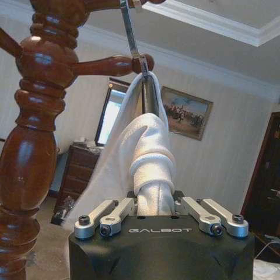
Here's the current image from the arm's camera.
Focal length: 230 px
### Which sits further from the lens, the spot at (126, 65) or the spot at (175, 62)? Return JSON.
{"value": "spot at (175, 62)"}

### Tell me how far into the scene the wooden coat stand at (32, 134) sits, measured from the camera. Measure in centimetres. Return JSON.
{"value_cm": 33}

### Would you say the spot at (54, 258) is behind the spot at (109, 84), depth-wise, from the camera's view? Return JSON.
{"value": false}

